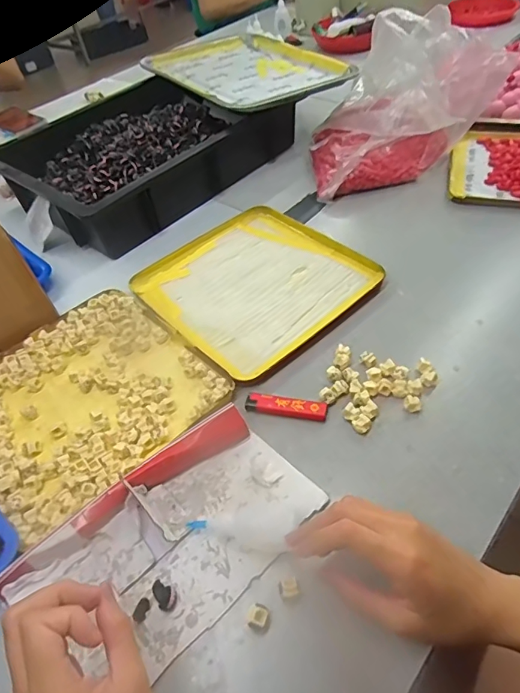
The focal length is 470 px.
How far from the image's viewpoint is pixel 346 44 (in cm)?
106.7

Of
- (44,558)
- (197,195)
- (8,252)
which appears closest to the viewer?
(44,558)

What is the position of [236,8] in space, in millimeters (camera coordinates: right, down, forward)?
(-74, -1050, 1444)

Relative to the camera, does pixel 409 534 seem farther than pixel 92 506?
No

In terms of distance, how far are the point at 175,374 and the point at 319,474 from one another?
0.18m

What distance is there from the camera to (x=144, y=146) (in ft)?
2.28

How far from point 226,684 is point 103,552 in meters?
0.13

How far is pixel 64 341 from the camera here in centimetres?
53.5

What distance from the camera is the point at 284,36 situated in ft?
3.99

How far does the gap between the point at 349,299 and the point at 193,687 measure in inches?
15.77

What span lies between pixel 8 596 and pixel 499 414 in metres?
0.44

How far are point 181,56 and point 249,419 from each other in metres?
0.76

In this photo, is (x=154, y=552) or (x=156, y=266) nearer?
(x=154, y=552)

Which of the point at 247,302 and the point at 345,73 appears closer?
the point at 247,302

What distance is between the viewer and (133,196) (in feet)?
2.07

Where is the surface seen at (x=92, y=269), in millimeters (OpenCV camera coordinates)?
(-231, -106, 642)

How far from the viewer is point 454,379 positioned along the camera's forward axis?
46.4cm

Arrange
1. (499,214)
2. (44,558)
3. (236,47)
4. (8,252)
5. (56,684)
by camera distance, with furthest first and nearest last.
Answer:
1. (236,47)
2. (499,214)
3. (8,252)
4. (44,558)
5. (56,684)

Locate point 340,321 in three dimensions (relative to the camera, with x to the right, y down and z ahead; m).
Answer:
(0.093, -0.029, 0.541)

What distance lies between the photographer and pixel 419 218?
656mm

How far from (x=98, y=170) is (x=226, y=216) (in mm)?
206

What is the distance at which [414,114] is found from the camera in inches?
25.79

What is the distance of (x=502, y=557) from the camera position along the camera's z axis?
1018 millimetres
